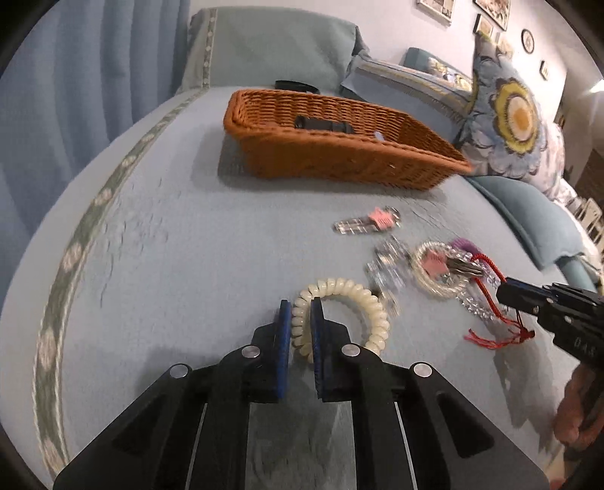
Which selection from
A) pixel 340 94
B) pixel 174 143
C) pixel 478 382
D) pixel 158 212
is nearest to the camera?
pixel 478 382

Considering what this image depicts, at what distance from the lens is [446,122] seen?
1.454ft

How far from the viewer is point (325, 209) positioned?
203 millimetres

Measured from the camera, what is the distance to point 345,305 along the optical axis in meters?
0.140

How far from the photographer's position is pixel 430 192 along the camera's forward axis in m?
0.275

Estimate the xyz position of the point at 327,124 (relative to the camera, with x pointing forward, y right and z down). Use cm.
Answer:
(18.6, 2.3, -11.2)

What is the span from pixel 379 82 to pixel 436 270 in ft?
2.806

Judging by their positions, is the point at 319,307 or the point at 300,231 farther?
the point at 300,231

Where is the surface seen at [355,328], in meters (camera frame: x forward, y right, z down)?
(0.130, 0.032, 0.047)

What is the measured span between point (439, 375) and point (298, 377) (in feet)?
0.235

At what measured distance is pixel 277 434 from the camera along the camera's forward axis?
0.279ft

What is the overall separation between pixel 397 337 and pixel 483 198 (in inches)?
17.15

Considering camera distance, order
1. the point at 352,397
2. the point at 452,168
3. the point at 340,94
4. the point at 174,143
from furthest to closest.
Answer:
the point at 340,94 → the point at 174,143 → the point at 452,168 → the point at 352,397

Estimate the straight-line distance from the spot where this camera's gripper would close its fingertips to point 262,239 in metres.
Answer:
0.062

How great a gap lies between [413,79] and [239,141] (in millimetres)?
717

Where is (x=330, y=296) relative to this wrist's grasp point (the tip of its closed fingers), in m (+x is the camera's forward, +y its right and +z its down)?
(0.012, 0.018, -0.006)

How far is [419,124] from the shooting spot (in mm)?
300

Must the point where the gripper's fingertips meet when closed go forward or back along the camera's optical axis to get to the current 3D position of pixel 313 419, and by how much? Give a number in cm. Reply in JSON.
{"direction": "back", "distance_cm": 3.8}

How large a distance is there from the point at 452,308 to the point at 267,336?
0.143 metres

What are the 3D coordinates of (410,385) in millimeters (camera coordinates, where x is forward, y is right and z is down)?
(61, 36, 45)

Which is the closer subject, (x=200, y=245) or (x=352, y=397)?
(x=352, y=397)

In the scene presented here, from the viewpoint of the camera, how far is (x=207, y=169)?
0.737ft

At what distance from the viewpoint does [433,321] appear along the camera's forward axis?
0.139 m

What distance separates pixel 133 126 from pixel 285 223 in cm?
53.1

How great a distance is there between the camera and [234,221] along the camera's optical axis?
0.177 meters

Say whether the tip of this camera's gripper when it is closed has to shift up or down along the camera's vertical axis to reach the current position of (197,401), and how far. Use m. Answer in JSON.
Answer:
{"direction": "down", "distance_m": 0.018}

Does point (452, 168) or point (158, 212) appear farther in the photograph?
point (452, 168)
